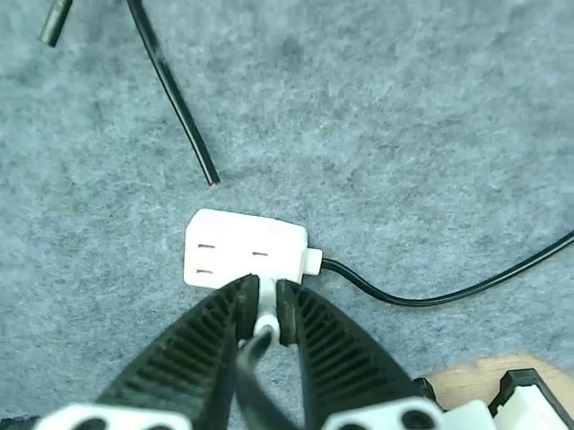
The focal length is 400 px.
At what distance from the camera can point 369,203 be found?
0.561ft

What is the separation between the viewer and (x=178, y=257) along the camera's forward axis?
7.31 inches

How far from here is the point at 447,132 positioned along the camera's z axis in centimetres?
15.9

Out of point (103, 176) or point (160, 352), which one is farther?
point (103, 176)

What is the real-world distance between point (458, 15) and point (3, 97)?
177mm

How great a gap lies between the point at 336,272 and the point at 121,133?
0.109 meters

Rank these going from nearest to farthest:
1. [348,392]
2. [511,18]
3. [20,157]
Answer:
[348,392], [511,18], [20,157]

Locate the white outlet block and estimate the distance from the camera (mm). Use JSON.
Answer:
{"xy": [244, 251], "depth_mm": 163}

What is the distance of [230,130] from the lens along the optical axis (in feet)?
0.532

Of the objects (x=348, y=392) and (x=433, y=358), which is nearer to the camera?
(x=348, y=392)

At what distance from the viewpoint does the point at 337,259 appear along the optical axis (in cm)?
18.1

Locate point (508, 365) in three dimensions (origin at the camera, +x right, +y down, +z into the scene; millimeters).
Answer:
(105, 75, 203)

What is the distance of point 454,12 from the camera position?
0.143 m

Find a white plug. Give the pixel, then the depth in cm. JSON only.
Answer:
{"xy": [264, 314], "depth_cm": 12.1}

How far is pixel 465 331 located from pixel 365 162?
0.096m

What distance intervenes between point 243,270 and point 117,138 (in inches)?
2.92

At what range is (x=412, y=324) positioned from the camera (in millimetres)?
191

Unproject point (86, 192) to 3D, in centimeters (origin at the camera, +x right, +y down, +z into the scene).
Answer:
(-9.0, -1.0, 17.4)

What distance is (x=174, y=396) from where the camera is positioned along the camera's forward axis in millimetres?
80
